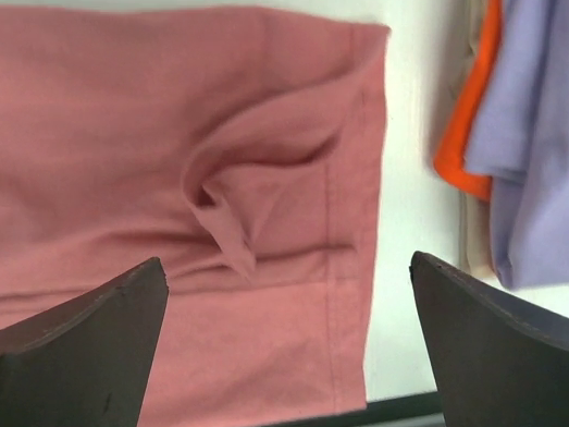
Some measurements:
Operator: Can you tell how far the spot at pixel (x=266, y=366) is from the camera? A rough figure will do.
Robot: about 27 cm
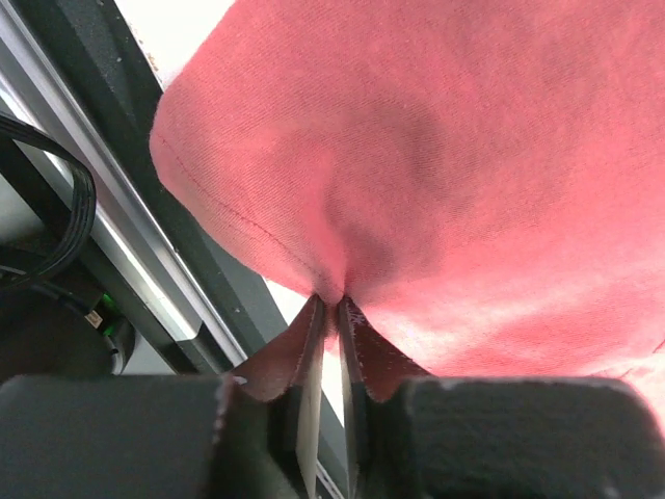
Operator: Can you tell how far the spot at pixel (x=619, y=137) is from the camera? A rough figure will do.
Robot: about 11 cm
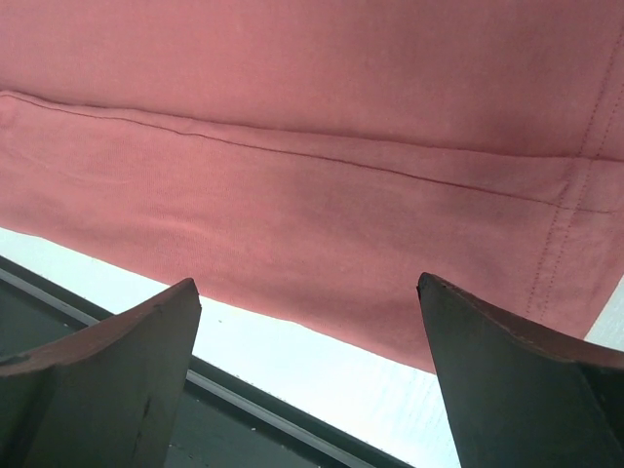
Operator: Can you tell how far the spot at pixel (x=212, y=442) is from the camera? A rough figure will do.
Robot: about 30 cm
